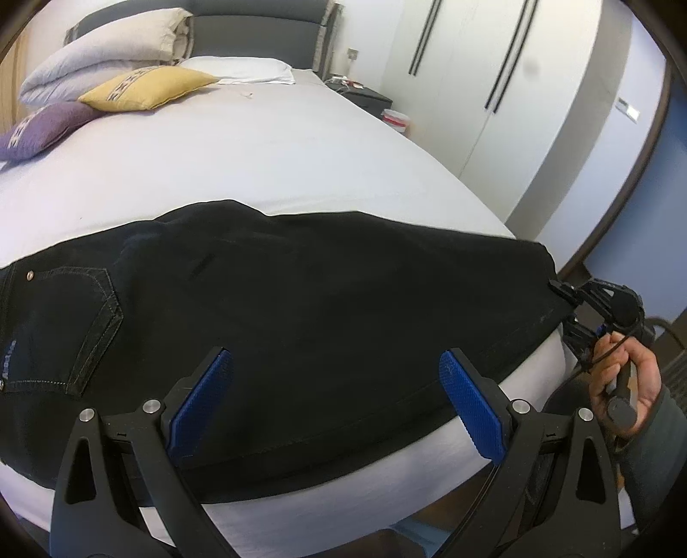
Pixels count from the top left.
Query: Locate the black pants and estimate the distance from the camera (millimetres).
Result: (300, 308), 226 millimeters
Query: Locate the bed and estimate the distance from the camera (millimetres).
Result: (300, 141), 533 millimeters
